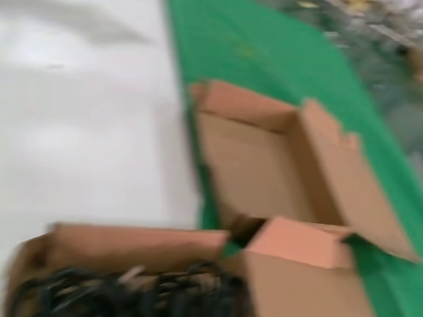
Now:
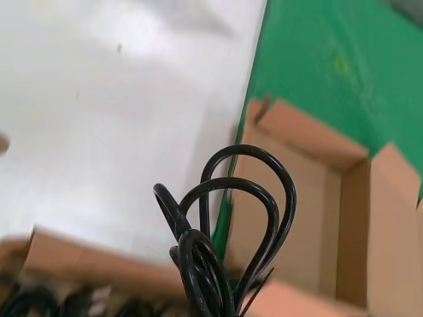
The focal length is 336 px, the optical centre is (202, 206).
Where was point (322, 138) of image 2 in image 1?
[257, 104]
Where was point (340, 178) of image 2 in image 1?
[284, 135]
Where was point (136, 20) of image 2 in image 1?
[58, 41]
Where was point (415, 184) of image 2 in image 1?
[338, 127]
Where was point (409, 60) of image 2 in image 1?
[291, 38]
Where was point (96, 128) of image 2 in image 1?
[60, 139]
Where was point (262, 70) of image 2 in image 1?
[185, 64]
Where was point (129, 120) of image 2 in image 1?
[88, 126]
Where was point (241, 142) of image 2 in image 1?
[196, 119]
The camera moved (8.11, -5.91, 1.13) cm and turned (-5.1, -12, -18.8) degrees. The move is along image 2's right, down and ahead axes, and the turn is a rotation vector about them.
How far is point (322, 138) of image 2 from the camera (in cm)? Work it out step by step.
Same point in image 1: (257, 104)
Lens distortion: small
Without the rotation = (257, 104) rotated by (5.1, 12, 18.8) degrees = (374, 100)
Parallax in x = 374 − 322 = 52 px
Pixels from centre = 374 − 202 = 172 px
Depth = (focal length × move right − pixels from centre × move ahead) ÷ parallax = (336 × 8.11 − 172 × 1.13) ÷ 52 = (2724.96 − 194.36) ÷ 52 = 2530.6 ÷ 52 = 48.7 cm
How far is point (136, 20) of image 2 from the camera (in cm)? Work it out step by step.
Same point in image 1: (58, 41)
Lens distortion: small
Without the rotation = (58, 41) rotated by (5.1, 12, 18.8) degrees = (193, -15)
Parallax in x = 193 − 136 = 57 px
Pixels from centre = 193 − 202 = -9 px
Depth = (focal length × move right − pixels from centre × move ahead) ÷ parallax = (336 × 8.11 − (-9) × 1.13) ÷ 57 = (2724.96 − (-10.17)) ÷ 57 = 2735.13 ÷ 57 = 48.0 cm
